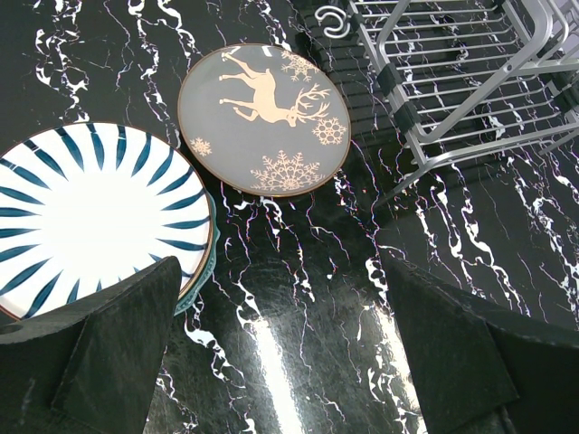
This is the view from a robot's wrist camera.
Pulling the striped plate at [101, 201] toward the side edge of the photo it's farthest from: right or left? right
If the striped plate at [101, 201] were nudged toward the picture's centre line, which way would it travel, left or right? right
